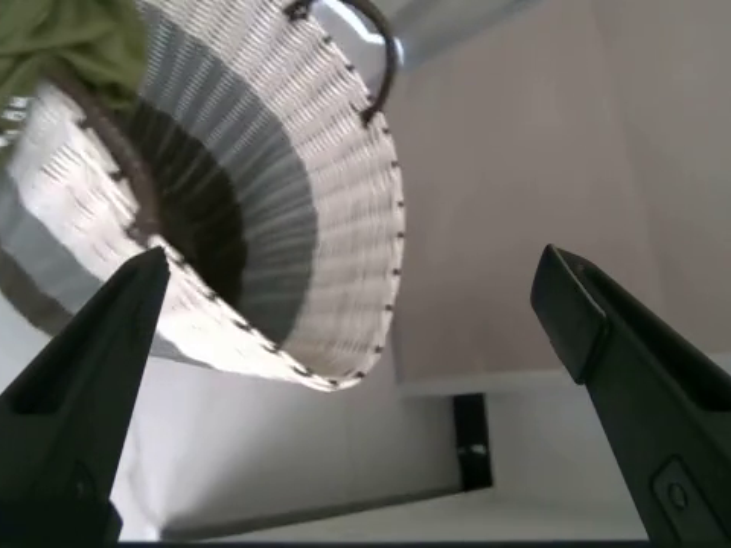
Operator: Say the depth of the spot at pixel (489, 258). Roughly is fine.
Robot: Around 109 cm.
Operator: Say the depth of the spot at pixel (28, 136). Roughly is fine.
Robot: Around 35 cm.
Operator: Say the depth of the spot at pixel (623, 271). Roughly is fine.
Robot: Around 92 cm.
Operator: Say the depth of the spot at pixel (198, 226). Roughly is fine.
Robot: Around 81 cm.
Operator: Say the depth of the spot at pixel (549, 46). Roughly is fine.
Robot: Around 106 cm.
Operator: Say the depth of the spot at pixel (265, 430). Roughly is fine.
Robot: Around 88 cm.
